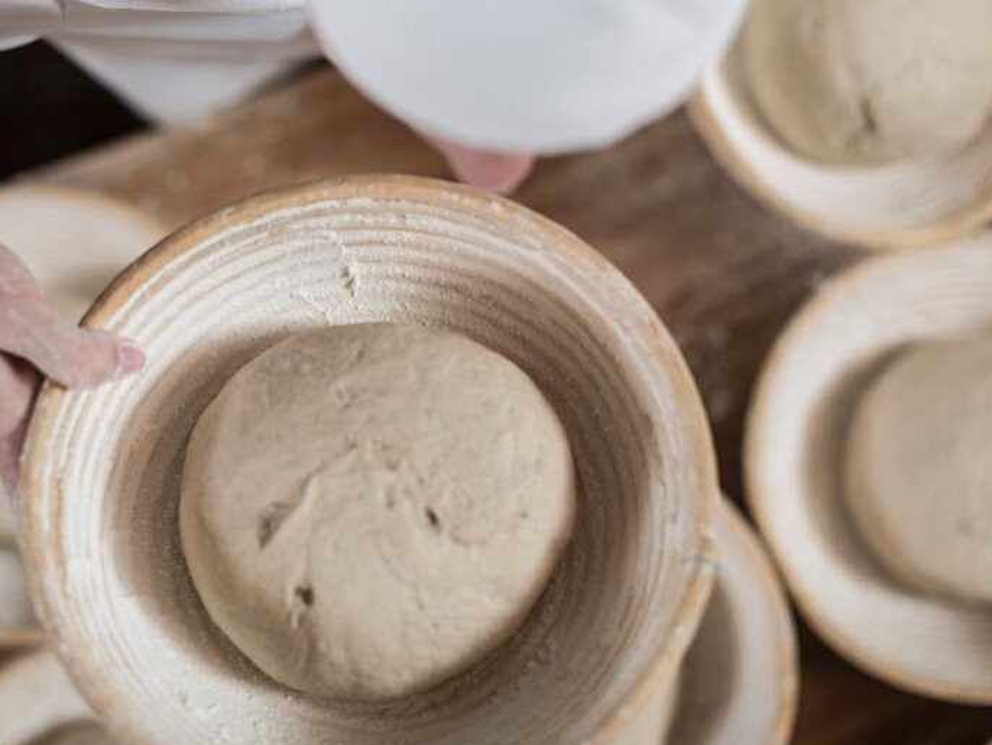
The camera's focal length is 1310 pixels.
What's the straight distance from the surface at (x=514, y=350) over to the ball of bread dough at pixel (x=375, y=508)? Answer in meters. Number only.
0.086
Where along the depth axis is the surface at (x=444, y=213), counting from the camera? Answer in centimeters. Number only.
45.5
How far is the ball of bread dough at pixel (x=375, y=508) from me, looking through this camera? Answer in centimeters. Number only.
47.0
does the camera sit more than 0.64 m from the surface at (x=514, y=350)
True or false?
false
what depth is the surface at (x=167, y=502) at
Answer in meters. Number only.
0.503
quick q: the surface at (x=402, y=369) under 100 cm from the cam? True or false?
true
